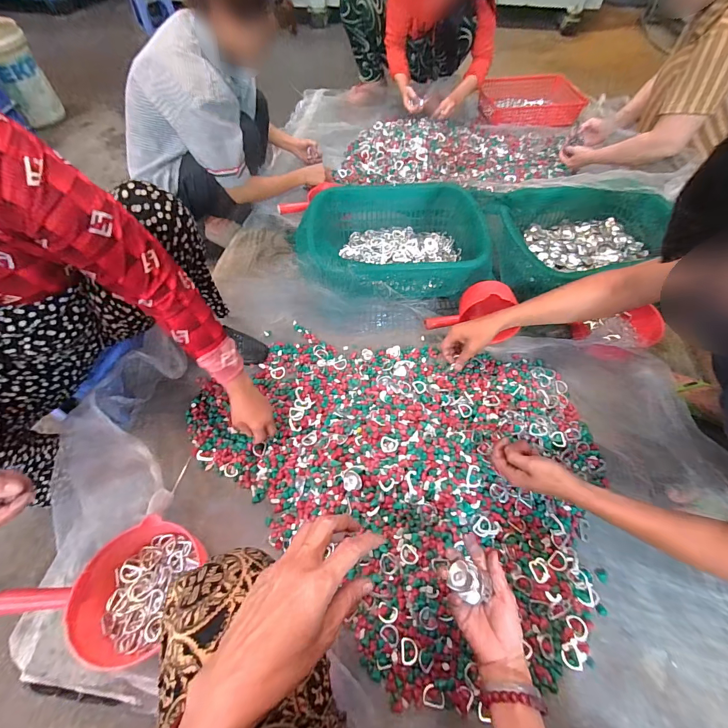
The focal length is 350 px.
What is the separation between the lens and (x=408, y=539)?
0.647m

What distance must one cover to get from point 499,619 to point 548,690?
0.841ft

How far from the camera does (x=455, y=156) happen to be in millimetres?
1291

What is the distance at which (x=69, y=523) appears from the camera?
710 mm

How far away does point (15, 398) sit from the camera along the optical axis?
2.006 feet

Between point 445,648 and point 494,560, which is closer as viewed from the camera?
point 494,560

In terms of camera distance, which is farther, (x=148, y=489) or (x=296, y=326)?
(x=296, y=326)

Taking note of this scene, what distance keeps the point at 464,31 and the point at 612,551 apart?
1.752m

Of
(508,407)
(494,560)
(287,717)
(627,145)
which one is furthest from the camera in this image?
(627,145)

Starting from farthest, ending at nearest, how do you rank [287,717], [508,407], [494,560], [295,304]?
[295,304] → [508,407] → [494,560] → [287,717]

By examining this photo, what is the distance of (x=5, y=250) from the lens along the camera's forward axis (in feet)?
1.552

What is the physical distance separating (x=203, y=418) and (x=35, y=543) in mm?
483

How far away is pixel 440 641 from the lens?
1.955ft

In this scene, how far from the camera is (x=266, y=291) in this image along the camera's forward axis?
0.930 m

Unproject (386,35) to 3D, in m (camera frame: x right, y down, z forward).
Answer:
(0.099, -1.366, 1.391)

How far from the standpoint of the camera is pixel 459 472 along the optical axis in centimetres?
65.8

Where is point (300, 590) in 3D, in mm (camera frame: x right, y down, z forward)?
(-45, 163, 260)

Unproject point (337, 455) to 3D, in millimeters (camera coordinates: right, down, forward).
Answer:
(-50, 183, 710)

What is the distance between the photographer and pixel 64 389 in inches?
27.77

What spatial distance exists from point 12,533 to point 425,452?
3.199 ft

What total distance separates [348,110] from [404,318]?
1.302 m

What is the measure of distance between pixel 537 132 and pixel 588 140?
14.34 inches

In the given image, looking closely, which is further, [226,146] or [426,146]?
[426,146]
